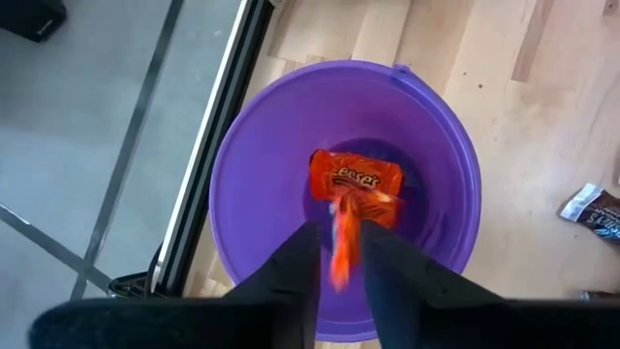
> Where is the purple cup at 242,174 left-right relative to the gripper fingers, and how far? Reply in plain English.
With respect to the gripper tips, the lateral displacement of the purple cup at 242,174 is 5.6 cm left.
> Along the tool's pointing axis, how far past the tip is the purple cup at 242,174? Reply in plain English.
The approach depth from the fingertips to the purple cup at 242,174 is about 9.6 cm.
